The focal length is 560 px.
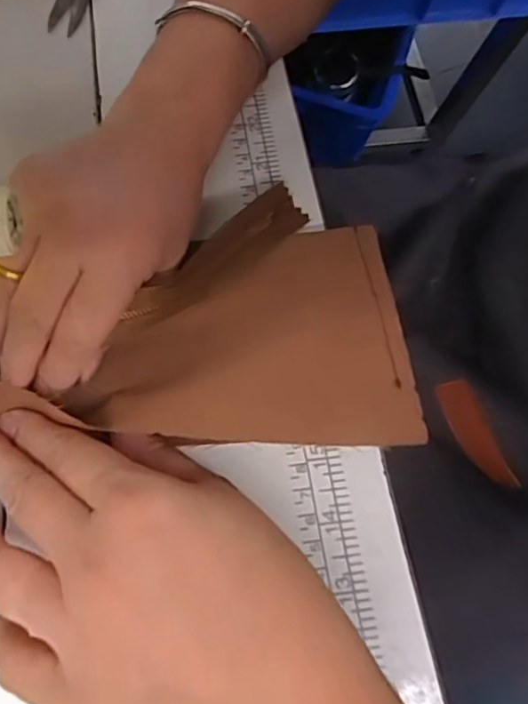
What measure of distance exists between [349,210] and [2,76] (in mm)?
328

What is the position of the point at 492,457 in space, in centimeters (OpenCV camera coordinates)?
(13.2, 5.7, 38.5)

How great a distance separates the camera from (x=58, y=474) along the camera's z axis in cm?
21.4

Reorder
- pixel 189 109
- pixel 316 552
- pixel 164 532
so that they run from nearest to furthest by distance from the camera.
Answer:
pixel 164 532
pixel 189 109
pixel 316 552

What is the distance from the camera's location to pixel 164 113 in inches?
9.23

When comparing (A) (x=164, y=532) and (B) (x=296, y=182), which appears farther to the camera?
(B) (x=296, y=182)

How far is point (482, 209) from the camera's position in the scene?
0.442 m

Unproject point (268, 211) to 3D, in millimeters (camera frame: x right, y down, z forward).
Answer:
(1, -73, 285)

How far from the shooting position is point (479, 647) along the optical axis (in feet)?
1.182

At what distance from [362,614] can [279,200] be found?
18.5 cm

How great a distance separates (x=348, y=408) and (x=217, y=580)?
0.085 metres

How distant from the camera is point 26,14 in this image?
0.309m

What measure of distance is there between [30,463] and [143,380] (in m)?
0.061

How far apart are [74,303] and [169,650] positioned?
12.0 centimetres

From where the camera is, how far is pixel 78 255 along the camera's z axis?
0.682 ft

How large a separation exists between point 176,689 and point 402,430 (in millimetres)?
120

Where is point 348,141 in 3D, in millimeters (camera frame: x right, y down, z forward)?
(119, -307, 808)

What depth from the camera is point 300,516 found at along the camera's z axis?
0.264 m

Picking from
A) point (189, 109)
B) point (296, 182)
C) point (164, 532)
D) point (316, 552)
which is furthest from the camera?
point (296, 182)

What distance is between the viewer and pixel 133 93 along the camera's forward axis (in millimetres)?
234

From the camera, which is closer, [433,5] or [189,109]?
[189,109]

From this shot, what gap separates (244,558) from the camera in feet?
0.672

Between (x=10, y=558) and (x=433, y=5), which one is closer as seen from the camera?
(x=10, y=558)
